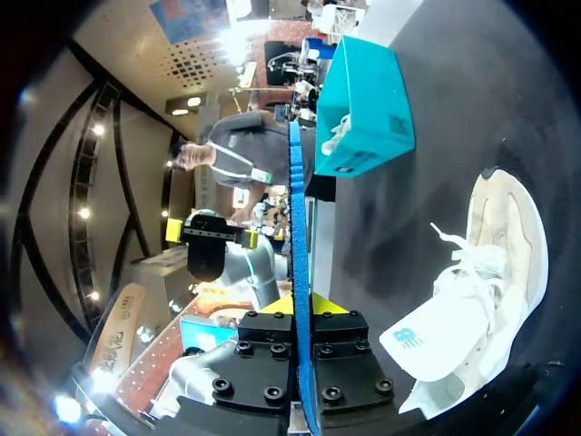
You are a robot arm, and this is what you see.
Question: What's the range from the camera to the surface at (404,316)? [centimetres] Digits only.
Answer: 31.8

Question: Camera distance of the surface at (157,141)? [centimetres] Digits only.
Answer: 447.8

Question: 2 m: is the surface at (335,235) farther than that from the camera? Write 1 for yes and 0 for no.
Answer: 0

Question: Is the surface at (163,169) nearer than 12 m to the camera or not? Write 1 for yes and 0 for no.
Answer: 1

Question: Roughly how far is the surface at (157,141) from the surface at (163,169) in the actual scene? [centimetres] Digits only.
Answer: 106.4

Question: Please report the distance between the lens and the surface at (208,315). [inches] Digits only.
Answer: 144.3

